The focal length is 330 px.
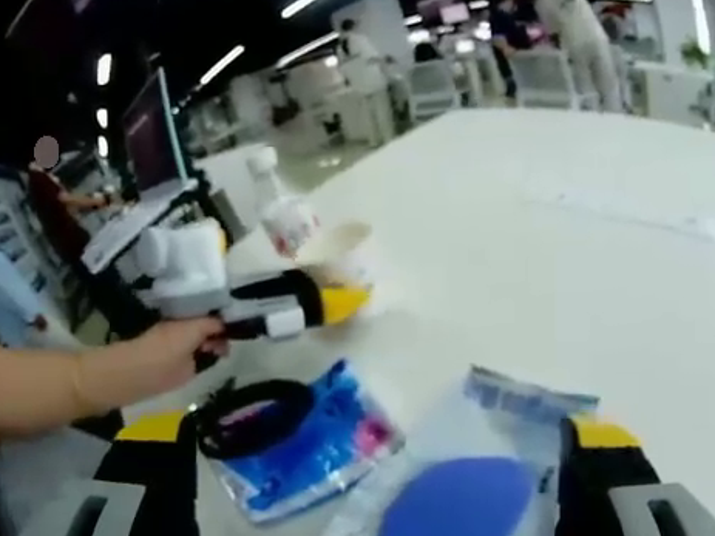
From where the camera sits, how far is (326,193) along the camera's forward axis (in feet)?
2.20

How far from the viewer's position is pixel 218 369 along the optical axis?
0.34 metres

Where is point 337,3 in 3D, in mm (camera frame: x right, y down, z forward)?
(-371, -4102, 3847)

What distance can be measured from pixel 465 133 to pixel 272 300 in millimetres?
692

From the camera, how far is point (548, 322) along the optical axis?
245 mm

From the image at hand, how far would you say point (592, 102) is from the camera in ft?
5.38

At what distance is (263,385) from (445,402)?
168mm

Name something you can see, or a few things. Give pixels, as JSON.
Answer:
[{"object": "black coiled cable", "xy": [284, 393]}]

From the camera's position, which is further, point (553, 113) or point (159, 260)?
point (553, 113)

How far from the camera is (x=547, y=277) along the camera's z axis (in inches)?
11.28

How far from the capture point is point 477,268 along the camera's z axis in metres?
0.34

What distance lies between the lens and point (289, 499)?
0.614 ft

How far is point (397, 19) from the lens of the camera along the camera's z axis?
12.616ft

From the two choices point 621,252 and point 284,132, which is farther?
point 284,132

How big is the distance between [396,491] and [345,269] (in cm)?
18.6

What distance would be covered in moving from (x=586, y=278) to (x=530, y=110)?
773 millimetres

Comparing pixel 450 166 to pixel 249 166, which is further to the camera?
pixel 450 166

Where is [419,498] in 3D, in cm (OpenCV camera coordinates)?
(3.6, 14.0, 16.1)
